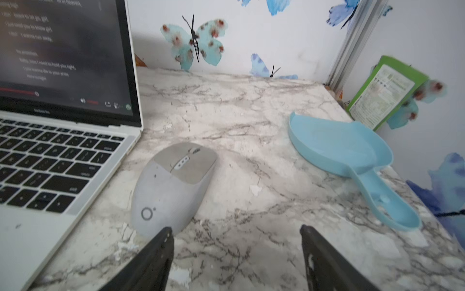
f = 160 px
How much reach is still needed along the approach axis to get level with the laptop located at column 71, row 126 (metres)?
0.150 m.

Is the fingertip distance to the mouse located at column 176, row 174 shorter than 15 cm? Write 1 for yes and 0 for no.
1

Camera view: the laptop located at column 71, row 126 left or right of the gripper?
Left.

